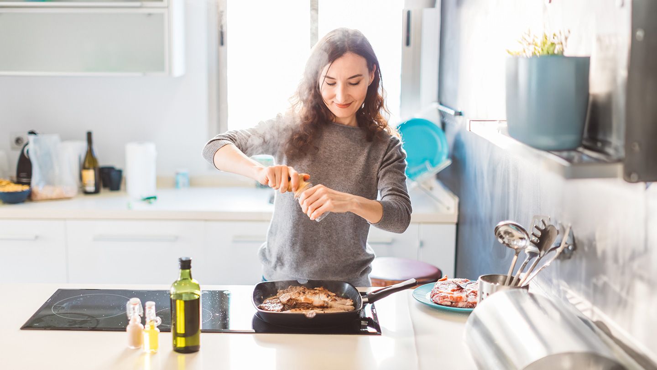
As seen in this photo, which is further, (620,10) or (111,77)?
(111,77)

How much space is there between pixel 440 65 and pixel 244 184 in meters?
1.25

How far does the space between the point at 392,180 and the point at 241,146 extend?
463mm

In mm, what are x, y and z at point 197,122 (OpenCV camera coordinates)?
(-725, -347, 3521)

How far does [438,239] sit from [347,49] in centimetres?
133

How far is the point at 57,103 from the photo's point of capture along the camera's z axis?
3.49 m

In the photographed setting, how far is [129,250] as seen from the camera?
293cm

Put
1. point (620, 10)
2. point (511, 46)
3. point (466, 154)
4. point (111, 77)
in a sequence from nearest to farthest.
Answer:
point (620, 10) → point (511, 46) → point (466, 154) → point (111, 77)

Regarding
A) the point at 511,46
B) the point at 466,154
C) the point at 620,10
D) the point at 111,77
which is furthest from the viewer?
the point at 111,77

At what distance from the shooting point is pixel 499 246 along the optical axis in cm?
209

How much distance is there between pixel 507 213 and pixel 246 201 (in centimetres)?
148

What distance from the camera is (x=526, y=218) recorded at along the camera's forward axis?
1788mm

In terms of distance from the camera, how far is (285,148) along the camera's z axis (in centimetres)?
194

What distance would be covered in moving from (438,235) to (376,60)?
121 cm

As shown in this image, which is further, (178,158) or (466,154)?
(178,158)

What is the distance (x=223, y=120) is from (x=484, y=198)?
5.60 ft

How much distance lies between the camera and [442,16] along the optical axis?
3.37 m

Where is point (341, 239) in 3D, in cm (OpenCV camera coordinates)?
(4, 16, 191)

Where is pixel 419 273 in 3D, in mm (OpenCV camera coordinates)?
(359, 349, 2504)

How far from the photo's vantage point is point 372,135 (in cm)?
195

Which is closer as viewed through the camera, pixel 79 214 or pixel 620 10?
pixel 620 10

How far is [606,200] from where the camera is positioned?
1260 millimetres

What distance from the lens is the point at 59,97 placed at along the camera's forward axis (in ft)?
11.4
